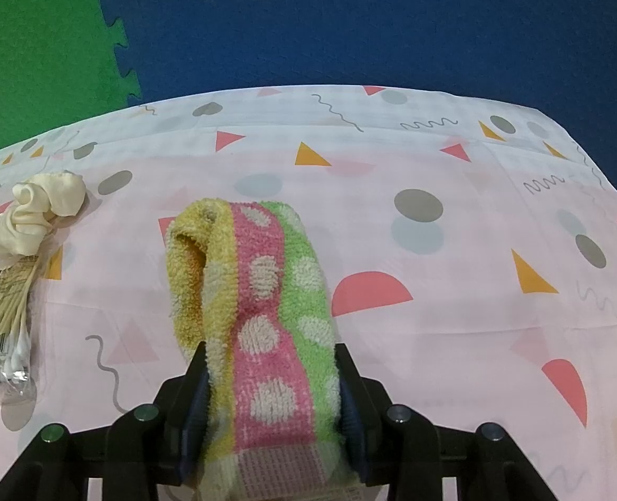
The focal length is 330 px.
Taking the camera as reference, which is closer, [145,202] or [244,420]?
[244,420]

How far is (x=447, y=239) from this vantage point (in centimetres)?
17.0

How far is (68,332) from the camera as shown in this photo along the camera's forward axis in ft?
0.422

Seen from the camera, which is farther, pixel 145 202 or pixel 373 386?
pixel 145 202

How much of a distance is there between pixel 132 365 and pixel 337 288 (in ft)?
0.326

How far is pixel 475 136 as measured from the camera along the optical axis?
0.852 feet

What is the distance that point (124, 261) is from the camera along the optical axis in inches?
6.39

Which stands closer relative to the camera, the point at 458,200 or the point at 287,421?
the point at 287,421

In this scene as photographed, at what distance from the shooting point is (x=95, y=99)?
32.7 centimetres

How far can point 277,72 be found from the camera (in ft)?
1.057

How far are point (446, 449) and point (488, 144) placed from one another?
0.885 feet

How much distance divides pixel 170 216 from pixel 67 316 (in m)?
0.088

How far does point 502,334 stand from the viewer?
0.421 feet

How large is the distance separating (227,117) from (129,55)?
0.179m

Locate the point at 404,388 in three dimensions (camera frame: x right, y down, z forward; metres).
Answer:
(0.039, 0.053, 0.115)

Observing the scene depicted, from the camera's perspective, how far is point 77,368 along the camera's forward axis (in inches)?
4.57

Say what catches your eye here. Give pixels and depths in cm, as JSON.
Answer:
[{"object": "rolled towel", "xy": [266, 292], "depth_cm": 10.6}, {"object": "cream scrunchie", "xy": [39, 213], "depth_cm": 16.1}]

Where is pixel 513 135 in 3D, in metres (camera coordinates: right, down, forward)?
(0.214, -0.119, 0.270)
